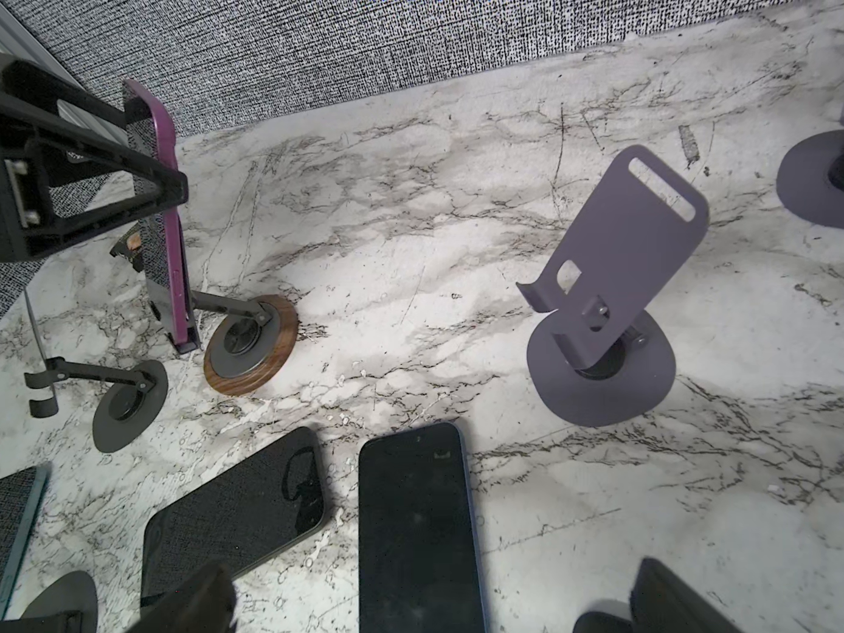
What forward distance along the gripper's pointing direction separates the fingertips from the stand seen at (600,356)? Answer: 11.5 cm
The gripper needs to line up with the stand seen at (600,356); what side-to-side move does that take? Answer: Right 7.7 cm
